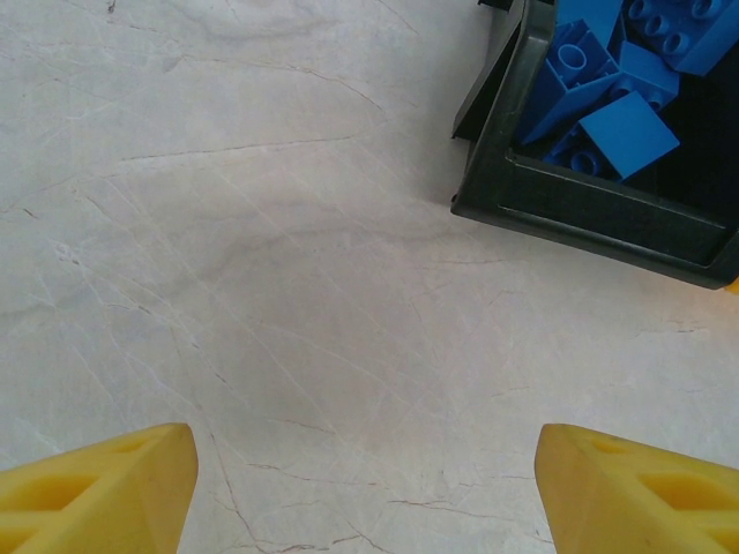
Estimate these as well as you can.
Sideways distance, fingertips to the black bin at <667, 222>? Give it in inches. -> Estimate: 4.6 in to the right.
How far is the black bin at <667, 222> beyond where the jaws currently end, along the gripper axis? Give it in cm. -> Around 9.6 cm forward.
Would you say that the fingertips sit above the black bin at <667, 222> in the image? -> No.
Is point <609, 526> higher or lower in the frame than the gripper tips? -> Point <609, 526> is lower in the frame.
